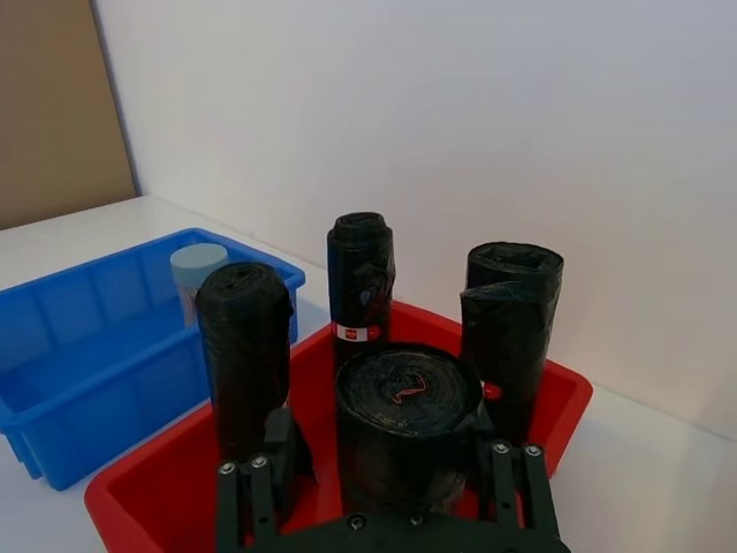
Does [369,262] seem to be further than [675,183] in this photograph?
No

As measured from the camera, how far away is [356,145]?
1.531 ft

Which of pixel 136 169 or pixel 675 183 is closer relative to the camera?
pixel 675 183

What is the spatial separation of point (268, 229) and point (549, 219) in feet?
1.26

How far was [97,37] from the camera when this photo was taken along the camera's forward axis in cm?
70.1

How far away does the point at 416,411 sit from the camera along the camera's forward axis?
13.6 centimetres

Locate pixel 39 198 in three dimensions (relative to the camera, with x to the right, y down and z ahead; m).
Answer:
(-0.515, -0.124, 0.708)

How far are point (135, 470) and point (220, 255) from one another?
217 millimetres

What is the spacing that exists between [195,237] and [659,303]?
439 millimetres

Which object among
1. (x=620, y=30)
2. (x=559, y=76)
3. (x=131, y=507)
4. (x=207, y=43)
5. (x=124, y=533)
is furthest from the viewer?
(x=207, y=43)

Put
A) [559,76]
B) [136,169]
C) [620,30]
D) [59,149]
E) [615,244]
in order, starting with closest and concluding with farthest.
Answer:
1. [620,30]
2. [559,76]
3. [615,244]
4. [59,149]
5. [136,169]

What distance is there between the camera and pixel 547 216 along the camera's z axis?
36.5 cm

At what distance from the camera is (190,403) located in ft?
1.17

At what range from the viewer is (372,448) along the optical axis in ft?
0.44

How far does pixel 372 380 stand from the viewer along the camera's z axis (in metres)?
0.15

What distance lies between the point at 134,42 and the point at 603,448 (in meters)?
0.77

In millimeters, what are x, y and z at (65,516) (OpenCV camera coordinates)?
(-187, 149, 279)

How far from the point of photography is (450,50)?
362 millimetres

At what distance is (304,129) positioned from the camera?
1.659 ft

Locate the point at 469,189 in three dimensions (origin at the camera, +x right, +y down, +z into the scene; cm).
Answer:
(9.1, -7.8, 40.2)

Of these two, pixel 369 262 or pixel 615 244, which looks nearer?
pixel 369 262

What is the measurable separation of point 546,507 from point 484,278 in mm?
118

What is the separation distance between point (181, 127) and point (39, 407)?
509 millimetres
